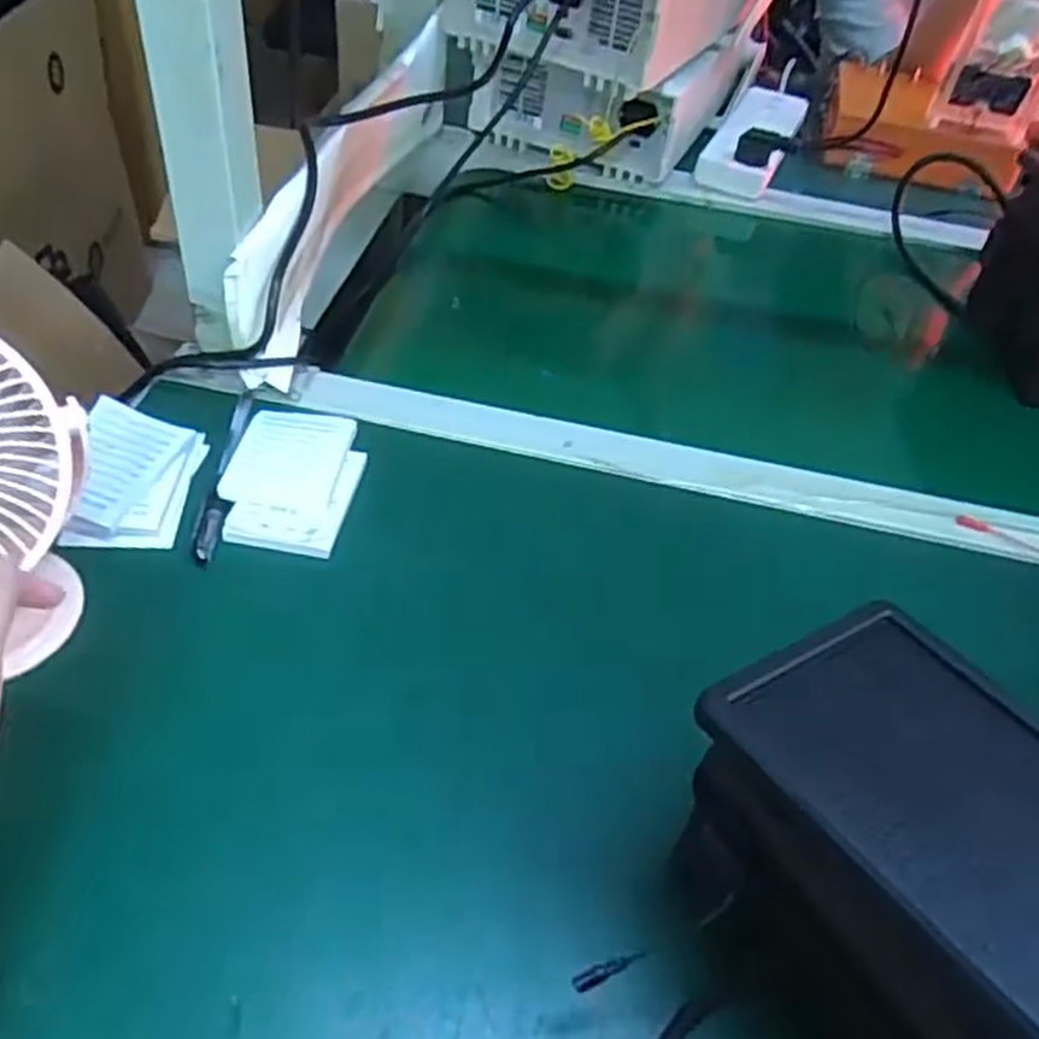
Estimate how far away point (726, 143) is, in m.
0.971
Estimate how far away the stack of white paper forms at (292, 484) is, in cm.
57.3
